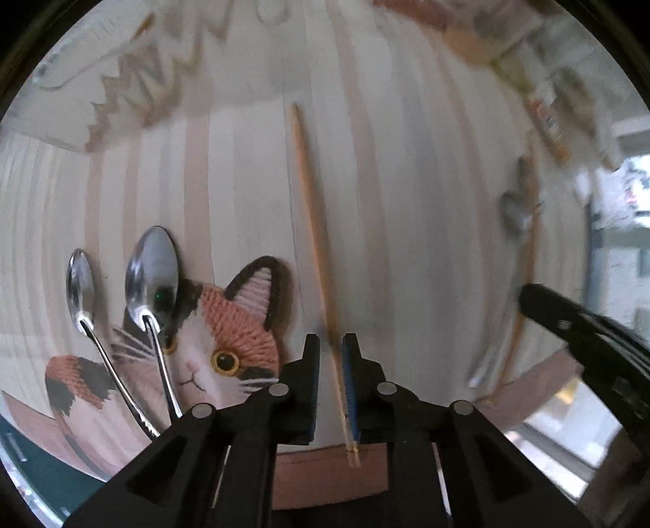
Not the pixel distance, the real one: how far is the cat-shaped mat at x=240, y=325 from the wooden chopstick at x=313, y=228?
2.6 inches.

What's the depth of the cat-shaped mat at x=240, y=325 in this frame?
5.0 inches.

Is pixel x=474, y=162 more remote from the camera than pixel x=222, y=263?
Yep.

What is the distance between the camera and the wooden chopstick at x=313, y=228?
5.1 inches.

